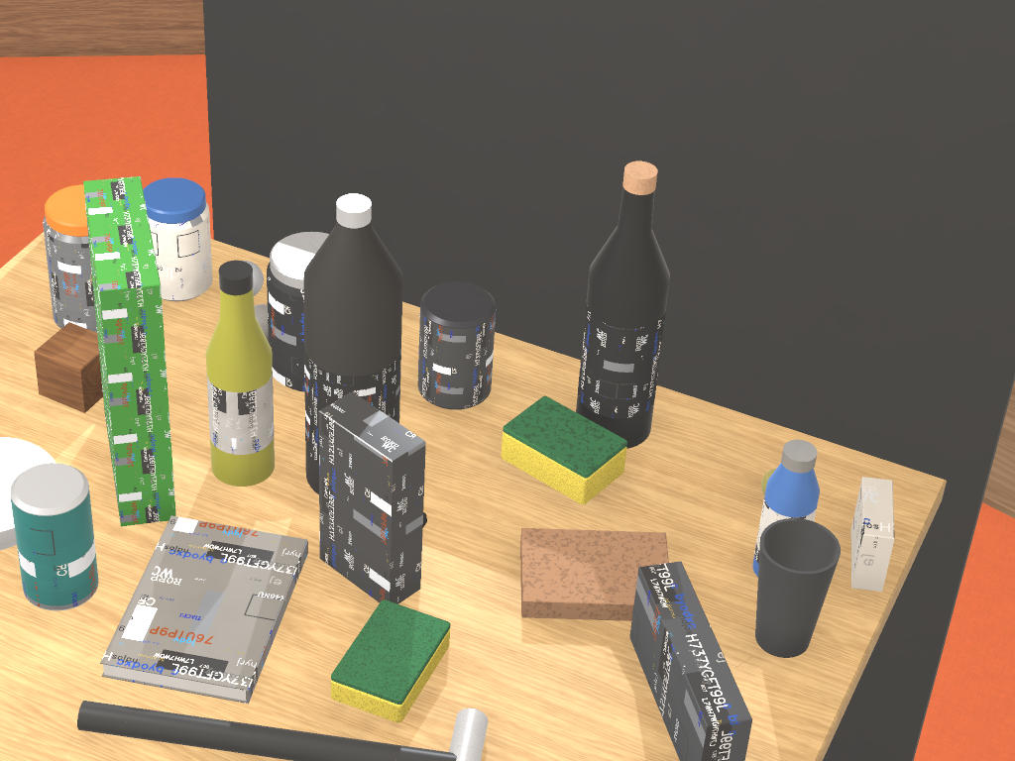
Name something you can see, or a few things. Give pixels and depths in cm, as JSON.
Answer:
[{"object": "bottle", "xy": [240, 384], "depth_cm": 187.1}, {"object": "box", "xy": [131, 349], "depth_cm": 177.3}]

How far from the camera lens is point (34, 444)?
1.901 m

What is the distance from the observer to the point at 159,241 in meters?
2.114

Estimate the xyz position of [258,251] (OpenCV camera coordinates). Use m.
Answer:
(-0.319, -0.166, 2.637)

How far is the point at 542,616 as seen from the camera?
183.2cm

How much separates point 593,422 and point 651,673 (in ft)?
1.008

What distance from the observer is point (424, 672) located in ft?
5.741

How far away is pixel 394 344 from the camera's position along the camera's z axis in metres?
1.847

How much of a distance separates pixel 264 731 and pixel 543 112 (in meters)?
0.900

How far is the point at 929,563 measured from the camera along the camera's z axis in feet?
8.030

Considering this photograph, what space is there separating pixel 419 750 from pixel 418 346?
56.6 centimetres

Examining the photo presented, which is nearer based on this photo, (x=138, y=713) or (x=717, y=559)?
(x=138, y=713)

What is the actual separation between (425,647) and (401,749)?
0.112 meters

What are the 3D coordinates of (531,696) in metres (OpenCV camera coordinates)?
(0.021, 0.270, 1.762)

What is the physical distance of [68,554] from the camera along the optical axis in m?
1.768

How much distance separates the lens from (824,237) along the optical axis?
88.65 inches

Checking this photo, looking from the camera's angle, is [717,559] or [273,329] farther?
[273,329]

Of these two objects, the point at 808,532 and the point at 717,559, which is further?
the point at 717,559
